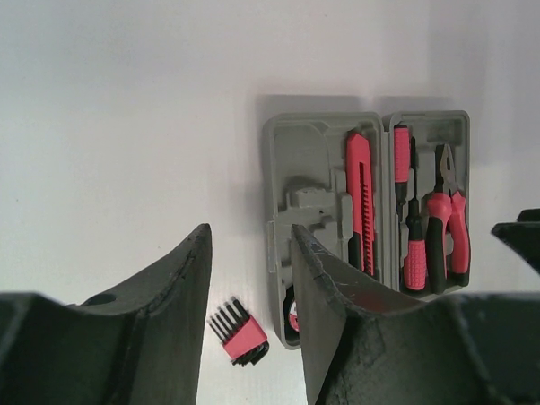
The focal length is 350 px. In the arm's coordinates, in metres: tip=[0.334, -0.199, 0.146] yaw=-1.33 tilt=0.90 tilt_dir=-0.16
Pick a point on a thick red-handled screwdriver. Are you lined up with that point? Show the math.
Thick red-handled screwdriver: at (401, 131)
Where the gripper would land, going straight down: (176, 204)
Gap right in the picture ≈ 0.212 m
Gap up in the picture ≈ 0.062 m
Picture right, in the arm's axes = (cos(yaw), sin(yaw)) = (cos(-1.33), sin(-1.33)) = (0.238, -0.971)
Picture up, in the arm's axes = (-sin(yaw), cos(yaw)) = (0.971, 0.238)
Move = gap right × picture right + gap up × picture up = 0.212 × (0.238, -0.971) + 0.062 × (0.971, 0.238) = (0.111, -0.191) m
New position = tip + move = (0.334, -0.199) + (0.111, -0.191) = (0.445, -0.390) m
Distance to move = √(0.111² + (-0.191)²) = 0.221 m
Lined up (within 0.02 m)? 0.221 ≥ 0.02, so no
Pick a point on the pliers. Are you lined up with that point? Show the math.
Pliers: at (447, 202)
Where the gripper would land, going straight down: (176, 204)
Gap right in the picture ≈ 0.278 m
Gap up in the picture ≈ -0.010 m
Picture right, in the arm's axes = (cos(yaw), sin(yaw)) = (cos(-1.33), sin(-1.33)) = (0.238, -0.971)
Picture up, in the arm's axes = (-sin(yaw), cos(yaw)) = (0.971, 0.238)
Move = gap right × picture right + gap up × picture up = 0.278 × (0.238, -0.971) + (-0.010) × (0.971, 0.238) = (0.056, -0.272) m
New position = tip + move = (0.334, -0.199) + (0.056, -0.272) = (0.390, -0.471) m
Distance to move = √(0.056² + (-0.272)²) = 0.278 m
Lined up (within 0.02 m)? 0.278 ≥ 0.02, so no
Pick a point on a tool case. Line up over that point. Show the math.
Tool case: at (303, 144)
Where the gripper would land, going straight down: (176, 204)
Gap right in the picture ≈ 0.111 m
Gap up in the picture ≈ 0.048 m
Picture right, in the arm's axes = (cos(yaw), sin(yaw)) = (cos(-1.33), sin(-1.33)) = (0.238, -0.971)
Picture up, in the arm's axes = (-sin(yaw), cos(yaw)) = (0.971, 0.238)
Move = gap right × picture right + gap up × picture up = 0.111 × (0.238, -0.971) + 0.048 × (0.971, 0.238) = (0.073, -0.096) m
New position = tip + move = (0.334, -0.199) + (0.073, -0.096) = (0.407, -0.295) m
Distance to move = √(0.073² + (-0.096)²) = 0.121 m
Lined up before the move (within 0.02 m)? 0.121 ≥ 0.02, so no
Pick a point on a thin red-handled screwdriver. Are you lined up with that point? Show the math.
Thin red-handled screwdriver: at (415, 261)
Where the gripper would land, going straight down: (176, 204)
Gap right in the picture ≈ 0.241 m
Gap up in the picture ≈ -0.071 m
Picture right, in the arm's axes = (cos(yaw), sin(yaw)) = (cos(-1.33), sin(-1.33)) = (0.238, -0.971)
Picture up, in the arm's axes = (-sin(yaw), cos(yaw)) = (0.971, 0.238)
Move = gap right × picture right + gap up × picture up = 0.241 × (0.238, -0.971) + (-0.071) × (0.971, 0.238) = (-0.012, -0.251) m
New position = tip + move = (0.334, -0.199) + (-0.012, -0.251) = (0.322, -0.450) m
Distance to move = √((-0.012)² + (-0.251)²) = 0.251 m
Lined up (within 0.02 m)? 0.251 ≥ 0.02, so no
